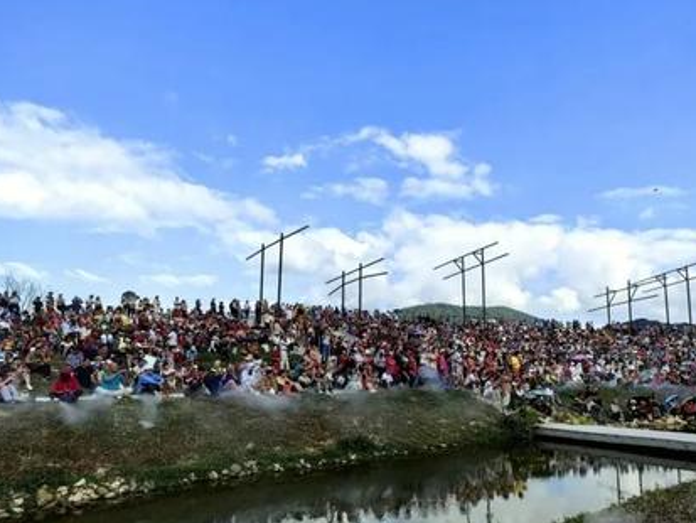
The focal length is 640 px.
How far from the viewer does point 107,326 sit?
91.2 ft

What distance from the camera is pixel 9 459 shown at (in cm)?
1615

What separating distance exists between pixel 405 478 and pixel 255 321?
15.5 metres

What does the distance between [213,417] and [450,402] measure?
1125 centimetres

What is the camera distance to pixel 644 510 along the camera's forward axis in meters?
11.6

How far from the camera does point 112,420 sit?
1905cm

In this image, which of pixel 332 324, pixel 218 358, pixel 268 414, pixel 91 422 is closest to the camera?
pixel 91 422

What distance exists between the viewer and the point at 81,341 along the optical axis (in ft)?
80.3

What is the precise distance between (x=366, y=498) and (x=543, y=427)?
13392 millimetres

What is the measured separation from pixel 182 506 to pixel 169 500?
801 millimetres

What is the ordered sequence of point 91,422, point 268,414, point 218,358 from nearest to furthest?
point 91,422 < point 268,414 < point 218,358

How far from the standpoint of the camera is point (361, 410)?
80.4 ft

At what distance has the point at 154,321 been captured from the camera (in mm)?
29099

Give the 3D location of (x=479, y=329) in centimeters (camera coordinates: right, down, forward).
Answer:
(908, 479, 4332)

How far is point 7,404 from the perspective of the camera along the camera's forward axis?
61.3 feet

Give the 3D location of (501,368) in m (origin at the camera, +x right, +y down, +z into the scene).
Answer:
(7.96, 5.60, 32.34)

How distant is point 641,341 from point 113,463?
135ft

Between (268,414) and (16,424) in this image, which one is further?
(268,414)

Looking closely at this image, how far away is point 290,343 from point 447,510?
48.0 ft

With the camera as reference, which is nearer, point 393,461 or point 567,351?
point 393,461

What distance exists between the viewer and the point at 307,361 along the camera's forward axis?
26.9 metres

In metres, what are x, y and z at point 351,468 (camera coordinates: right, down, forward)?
(0.12, 6.84, 20.59)

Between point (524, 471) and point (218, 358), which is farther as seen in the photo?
point (218, 358)
